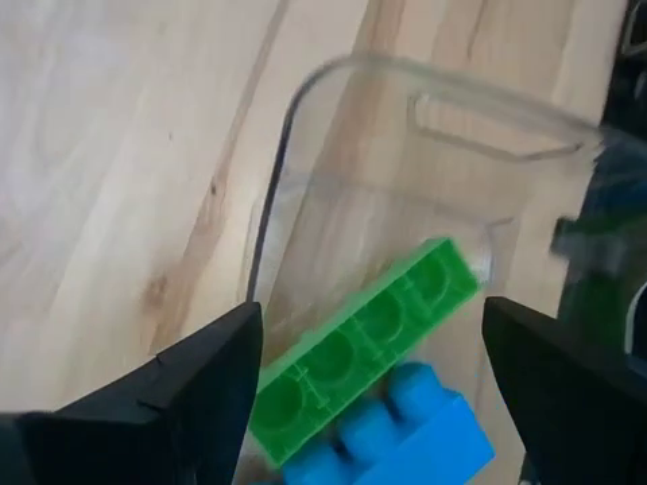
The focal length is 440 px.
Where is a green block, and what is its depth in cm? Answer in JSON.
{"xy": [345, 354], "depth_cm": 19.2}
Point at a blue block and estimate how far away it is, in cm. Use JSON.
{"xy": [418, 443], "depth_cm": 20.6}
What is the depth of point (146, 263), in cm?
21.1
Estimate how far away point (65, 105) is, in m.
0.202
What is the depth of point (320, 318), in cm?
23.6
